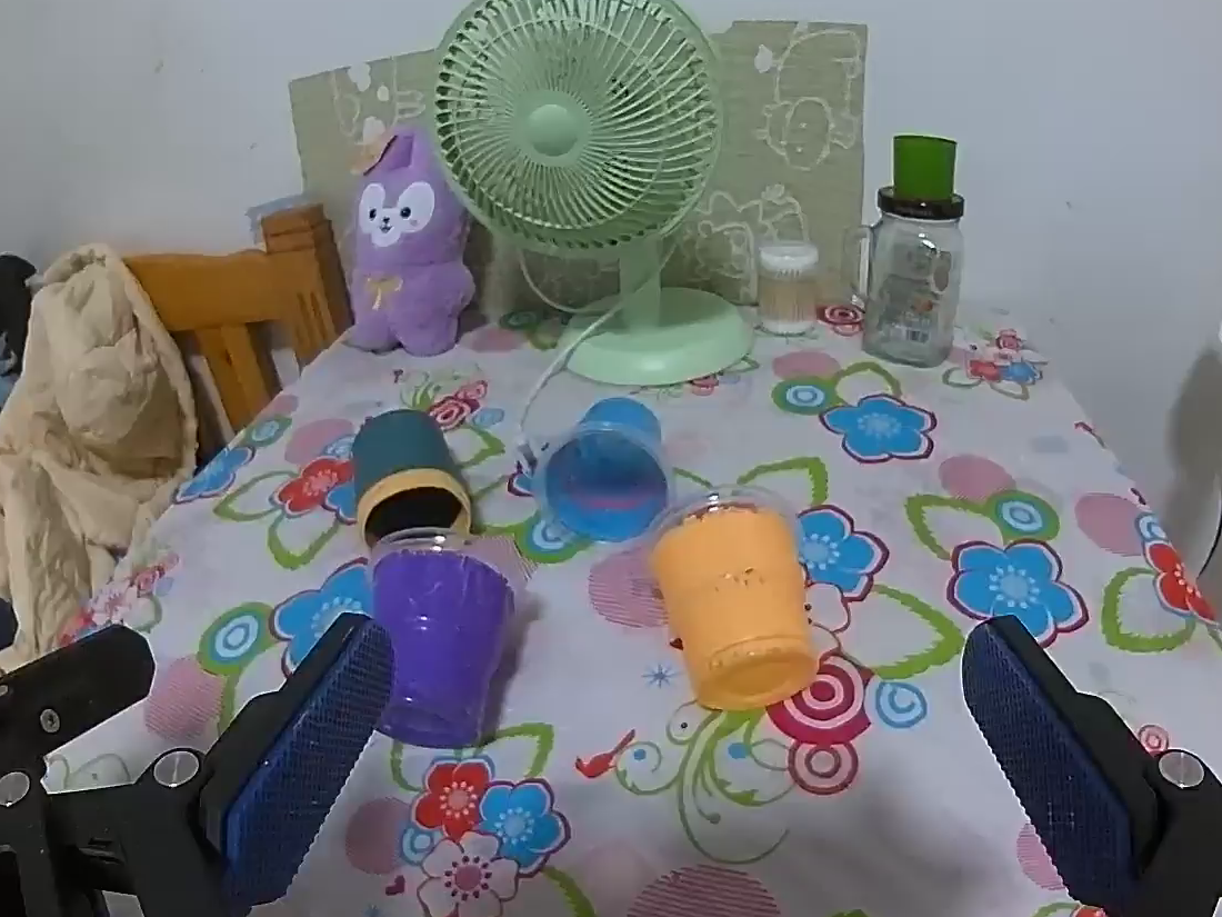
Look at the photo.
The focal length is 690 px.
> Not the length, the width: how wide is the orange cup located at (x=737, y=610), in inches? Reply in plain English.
The orange cup located at (x=737, y=610) is roughly 2.5in across.
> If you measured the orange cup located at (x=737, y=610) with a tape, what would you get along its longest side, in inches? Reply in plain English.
Taking its longest dimension, the orange cup located at (x=737, y=610) measures about 3.8in.
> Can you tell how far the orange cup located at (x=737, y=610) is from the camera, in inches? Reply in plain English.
Looking through the camera, the orange cup located at (x=737, y=610) is about 10.7in away.
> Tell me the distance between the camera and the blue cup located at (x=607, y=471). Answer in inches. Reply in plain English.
From the lens, the blue cup located at (x=607, y=471) is about 16.3in away.
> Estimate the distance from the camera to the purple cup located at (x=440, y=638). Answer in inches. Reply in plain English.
The picture puts the purple cup located at (x=440, y=638) at a depth of 10.2in.
